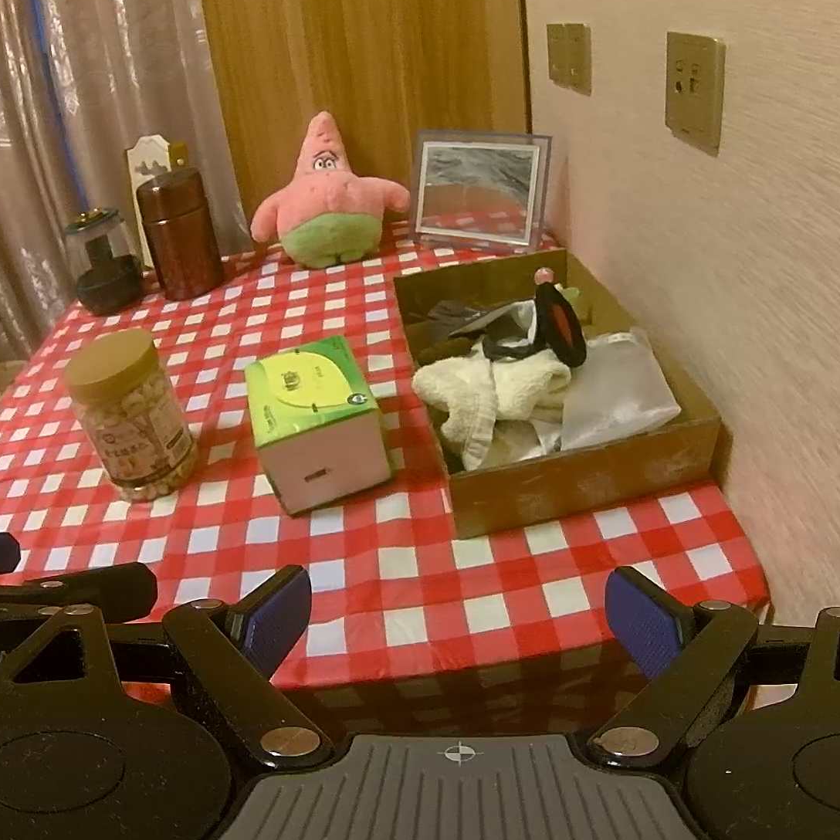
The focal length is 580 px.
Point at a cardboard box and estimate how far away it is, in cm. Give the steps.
Location: (316, 420)
Opposite edges: (255, 444), (376, 404)
Apparent span = sqrt((376 - 255)**2 + (444 - 404)**2) = 127 px
Physical span ~ 9.6 cm
Distance from the camera = focal length * physical span / apparent span = 580 * 9.6 / 127 = 43.8 cm
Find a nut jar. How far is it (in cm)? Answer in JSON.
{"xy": [127, 409], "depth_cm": 44.0}
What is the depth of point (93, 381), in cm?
41.4
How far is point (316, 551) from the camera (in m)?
0.429
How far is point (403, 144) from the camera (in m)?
0.875
